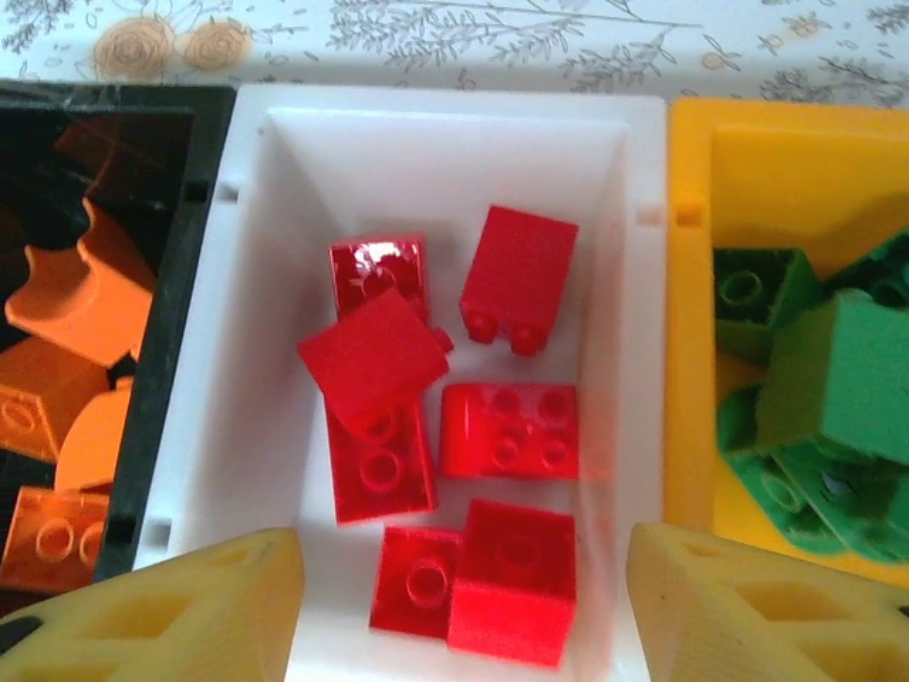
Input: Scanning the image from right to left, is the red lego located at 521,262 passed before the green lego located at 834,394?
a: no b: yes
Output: a
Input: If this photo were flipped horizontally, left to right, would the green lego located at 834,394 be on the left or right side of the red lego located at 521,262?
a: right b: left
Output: b
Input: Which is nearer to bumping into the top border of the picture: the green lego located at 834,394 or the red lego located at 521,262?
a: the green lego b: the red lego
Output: b
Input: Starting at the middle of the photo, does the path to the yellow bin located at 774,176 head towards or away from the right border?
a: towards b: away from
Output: a
